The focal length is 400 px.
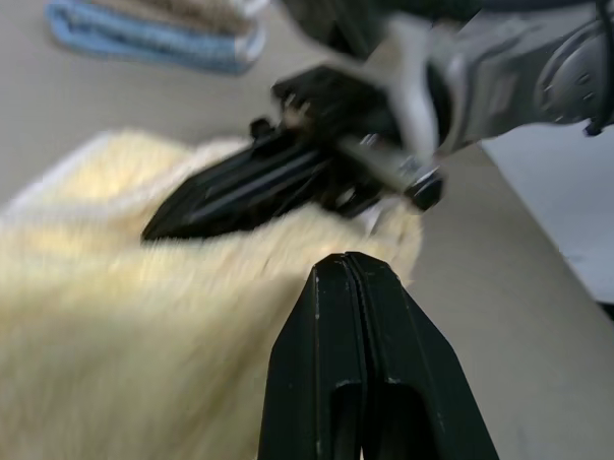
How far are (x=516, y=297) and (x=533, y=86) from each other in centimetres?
9.6

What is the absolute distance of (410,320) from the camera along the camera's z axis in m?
0.070

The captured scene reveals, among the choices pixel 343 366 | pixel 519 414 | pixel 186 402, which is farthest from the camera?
pixel 519 414

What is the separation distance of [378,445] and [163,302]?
0.060m

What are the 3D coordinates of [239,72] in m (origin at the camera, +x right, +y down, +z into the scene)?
(-0.054, -0.126, 0.321)

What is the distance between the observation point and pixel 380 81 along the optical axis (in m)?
0.154

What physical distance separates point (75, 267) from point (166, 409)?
0.045 meters

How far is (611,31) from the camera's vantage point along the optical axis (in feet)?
0.569

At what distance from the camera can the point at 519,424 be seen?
130mm

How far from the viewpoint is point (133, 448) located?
0.076 metres

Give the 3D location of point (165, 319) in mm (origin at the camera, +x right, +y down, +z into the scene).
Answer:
(-34, 21, 95)

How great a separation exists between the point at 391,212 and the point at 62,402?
0.398ft

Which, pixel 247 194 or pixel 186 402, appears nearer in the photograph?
pixel 186 402

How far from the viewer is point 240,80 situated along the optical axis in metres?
0.312

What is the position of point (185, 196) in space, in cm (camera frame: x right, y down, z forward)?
(-4.3, -1.2, 14.1)

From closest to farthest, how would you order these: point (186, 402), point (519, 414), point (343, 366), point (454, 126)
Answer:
point (343, 366)
point (186, 402)
point (519, 414)
point (454, 126)

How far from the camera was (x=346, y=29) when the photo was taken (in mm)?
132

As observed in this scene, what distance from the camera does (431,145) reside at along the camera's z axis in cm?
16.0

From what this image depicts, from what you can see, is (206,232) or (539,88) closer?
(206,232)

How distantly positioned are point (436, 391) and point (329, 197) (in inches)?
4.49

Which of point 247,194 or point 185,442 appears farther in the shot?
point 247,194

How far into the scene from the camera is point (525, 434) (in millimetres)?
128

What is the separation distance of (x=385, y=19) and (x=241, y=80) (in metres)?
0.207
